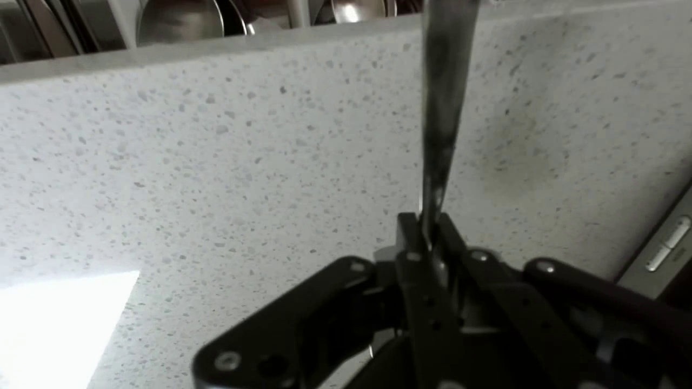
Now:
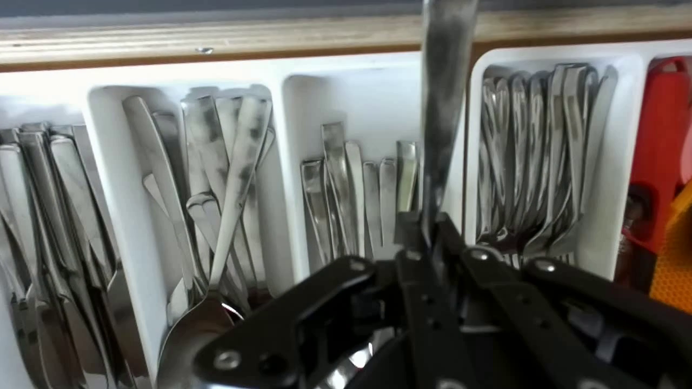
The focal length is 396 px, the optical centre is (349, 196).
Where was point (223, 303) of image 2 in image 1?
out of view
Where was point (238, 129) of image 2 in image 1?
out of view
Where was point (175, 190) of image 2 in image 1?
out of view
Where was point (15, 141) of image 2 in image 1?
out of view
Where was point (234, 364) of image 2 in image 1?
on the gripper
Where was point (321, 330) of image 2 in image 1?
on the gripper
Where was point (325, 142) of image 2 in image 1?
out of view
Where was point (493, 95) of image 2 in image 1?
out of view
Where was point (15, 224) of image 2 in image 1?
out of view
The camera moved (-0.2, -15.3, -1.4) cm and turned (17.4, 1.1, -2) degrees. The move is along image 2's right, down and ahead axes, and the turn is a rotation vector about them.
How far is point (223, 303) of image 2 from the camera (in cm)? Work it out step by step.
In image 1: out of view, so can't triangulate
Depth ≈ 31.4 cm
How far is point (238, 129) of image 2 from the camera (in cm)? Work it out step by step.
In image 1: out of view, so can't triangulate
Depth ≈ 29.1 cm
